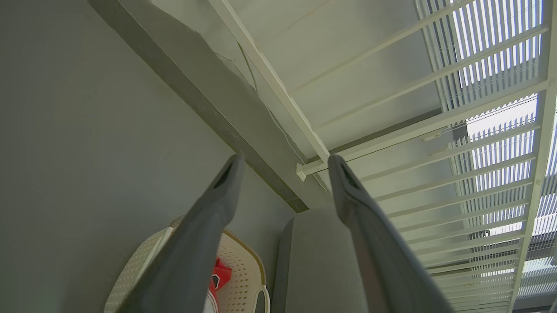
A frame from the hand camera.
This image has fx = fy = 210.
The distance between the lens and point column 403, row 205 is 118.2 cm.
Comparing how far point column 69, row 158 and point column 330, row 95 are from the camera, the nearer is point column 69, row 158.
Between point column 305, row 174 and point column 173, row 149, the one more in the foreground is point column 173, row 149.
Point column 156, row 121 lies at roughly 56.1 cm from the camera.
